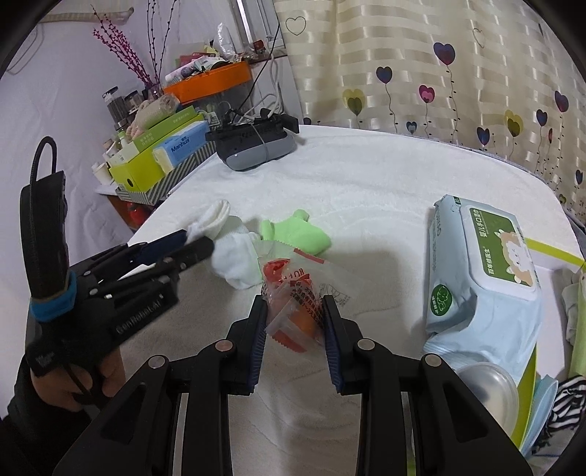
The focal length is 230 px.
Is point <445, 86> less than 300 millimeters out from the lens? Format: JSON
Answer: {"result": false}
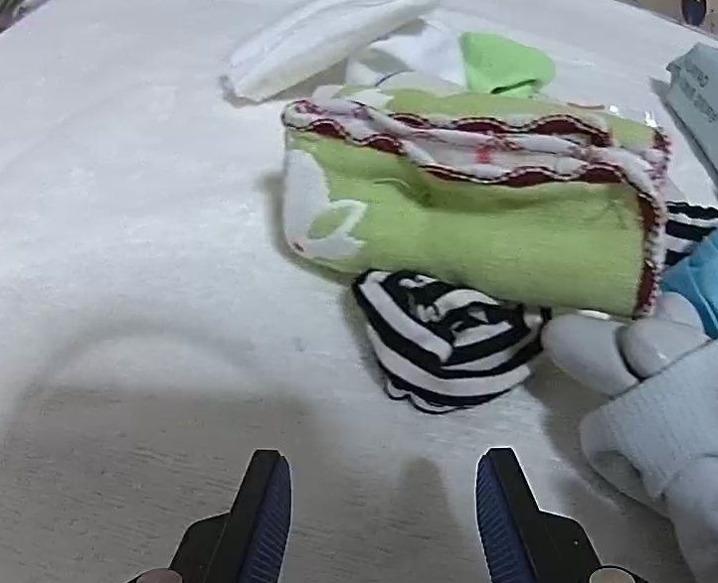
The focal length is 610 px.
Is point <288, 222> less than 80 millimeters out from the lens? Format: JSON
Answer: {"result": false}
